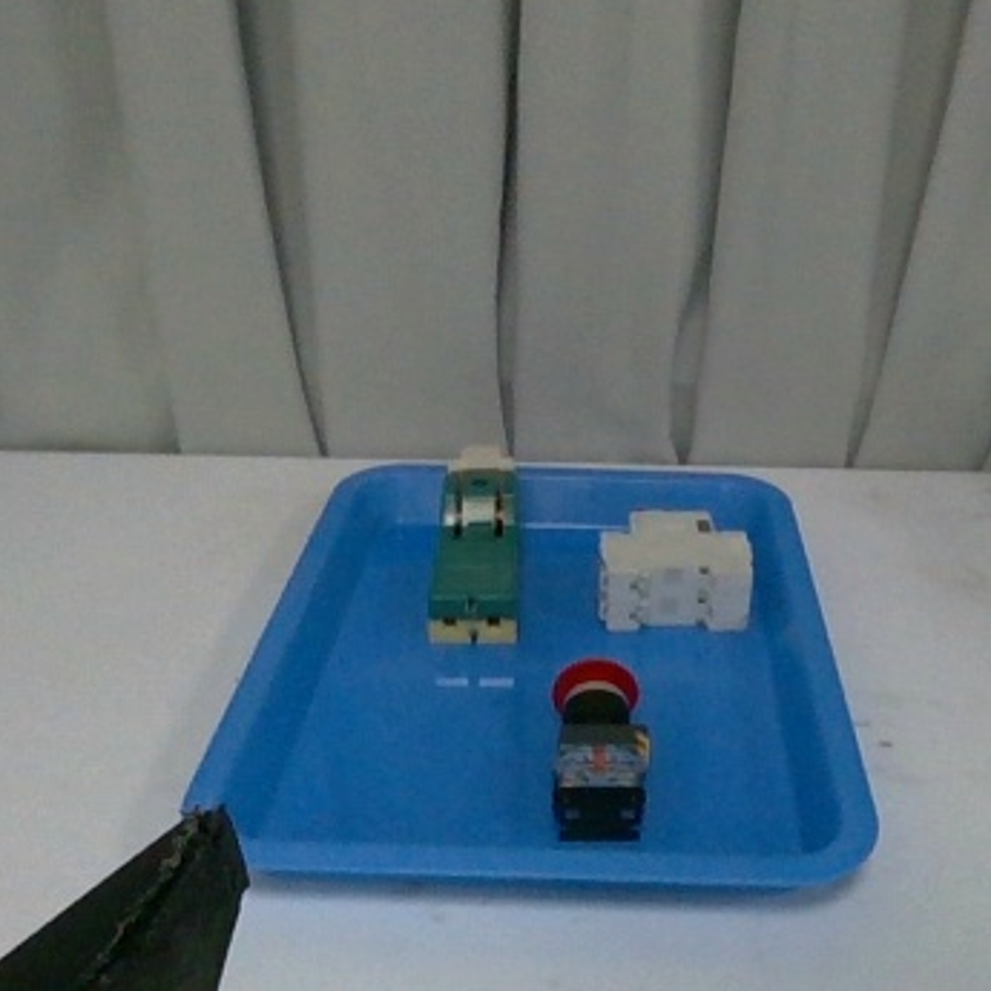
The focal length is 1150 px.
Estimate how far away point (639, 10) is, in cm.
60.6
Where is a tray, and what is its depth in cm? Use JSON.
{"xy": [374, 751], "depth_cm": 51.7}
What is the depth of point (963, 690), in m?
0.562
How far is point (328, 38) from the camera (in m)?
0.607
